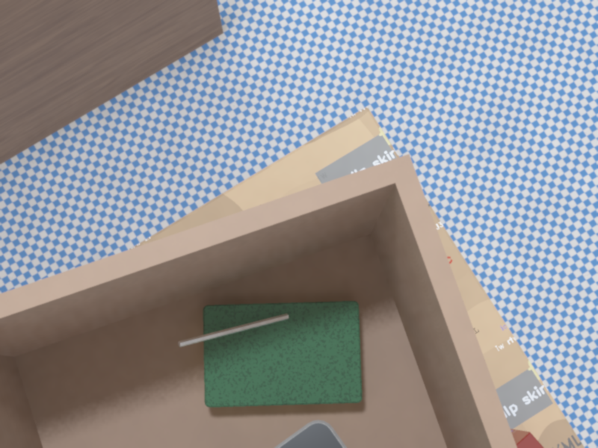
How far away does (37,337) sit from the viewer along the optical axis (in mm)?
800

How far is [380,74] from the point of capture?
1.585m

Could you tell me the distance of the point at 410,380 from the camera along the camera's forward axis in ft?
2.841

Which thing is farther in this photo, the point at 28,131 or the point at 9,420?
the point at 28,131

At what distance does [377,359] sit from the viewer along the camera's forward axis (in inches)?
34.17

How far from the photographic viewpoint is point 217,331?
0.843 metres

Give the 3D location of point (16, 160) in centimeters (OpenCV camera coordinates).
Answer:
(-37.1, -8.3, 156.6)

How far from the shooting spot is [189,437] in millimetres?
859

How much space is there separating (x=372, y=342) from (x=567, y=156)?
78.2 centimetres

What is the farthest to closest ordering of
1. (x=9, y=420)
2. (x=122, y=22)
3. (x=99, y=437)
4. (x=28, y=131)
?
(x=28, y=131) → (x=122, y=22) → (x=99, y=437) → (x=9, y=420)

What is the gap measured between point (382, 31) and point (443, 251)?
3.189 ft

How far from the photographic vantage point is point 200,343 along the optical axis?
2.851 ft

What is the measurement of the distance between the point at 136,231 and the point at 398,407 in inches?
29.79

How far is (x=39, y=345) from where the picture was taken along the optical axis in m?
0.849

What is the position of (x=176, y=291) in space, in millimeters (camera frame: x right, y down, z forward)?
(-83, 46, 816)

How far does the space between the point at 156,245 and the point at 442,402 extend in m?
0.244

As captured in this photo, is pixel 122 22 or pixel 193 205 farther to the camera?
pixel 193 205

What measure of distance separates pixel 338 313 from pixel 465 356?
0.666ft

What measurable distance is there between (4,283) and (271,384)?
79.3 centimetres

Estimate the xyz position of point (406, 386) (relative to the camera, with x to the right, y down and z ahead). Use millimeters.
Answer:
(78, 118, 865)

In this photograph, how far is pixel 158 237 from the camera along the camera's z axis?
88.3 centimetres

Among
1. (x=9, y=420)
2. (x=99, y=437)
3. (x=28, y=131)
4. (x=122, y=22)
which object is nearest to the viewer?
(x=9, y=420)
